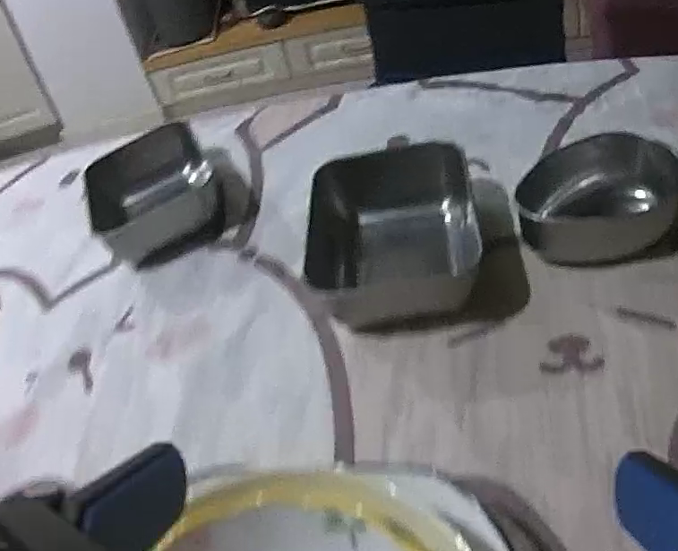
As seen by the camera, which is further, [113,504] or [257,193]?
[257,193]

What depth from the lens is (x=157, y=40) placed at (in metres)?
2.27

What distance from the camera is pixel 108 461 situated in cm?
38.5

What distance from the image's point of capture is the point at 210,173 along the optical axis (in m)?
0.50

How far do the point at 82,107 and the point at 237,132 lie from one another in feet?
6.63

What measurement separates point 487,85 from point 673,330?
31.3cm

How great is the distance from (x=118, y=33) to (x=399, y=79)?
1323mm

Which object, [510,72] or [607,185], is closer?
[607,185]

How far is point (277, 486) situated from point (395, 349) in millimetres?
141

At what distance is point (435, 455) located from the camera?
1.100 feet

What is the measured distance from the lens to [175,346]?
440 mm

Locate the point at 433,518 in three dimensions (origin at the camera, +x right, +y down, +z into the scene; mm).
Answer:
(36, 95, 246)

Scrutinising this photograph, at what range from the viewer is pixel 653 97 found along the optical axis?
0.51 m

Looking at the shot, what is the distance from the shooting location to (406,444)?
346mm

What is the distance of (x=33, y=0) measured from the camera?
2.04 metres

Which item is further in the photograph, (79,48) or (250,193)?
(79,48)

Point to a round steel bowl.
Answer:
(599,200)

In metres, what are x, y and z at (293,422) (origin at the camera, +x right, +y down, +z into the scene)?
(-0.027, 0.083, 0.374)
